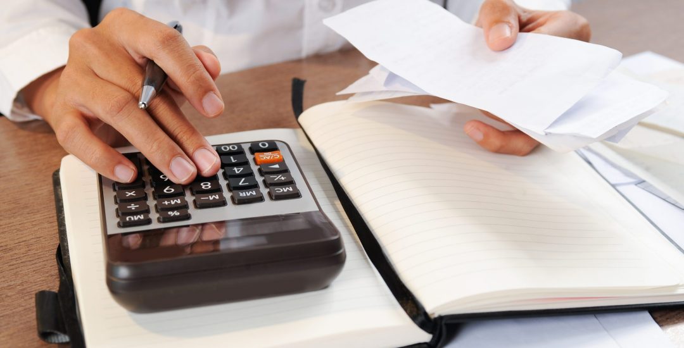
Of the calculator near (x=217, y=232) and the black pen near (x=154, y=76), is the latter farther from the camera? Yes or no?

Yes.

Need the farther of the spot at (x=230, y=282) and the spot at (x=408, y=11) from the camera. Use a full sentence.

When the spot at (x=230, y=282) and the spot at (x=408, y=11) are compared by camera distance, the farther is the spot at (x=408, y=11).

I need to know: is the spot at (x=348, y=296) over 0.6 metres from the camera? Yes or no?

No.

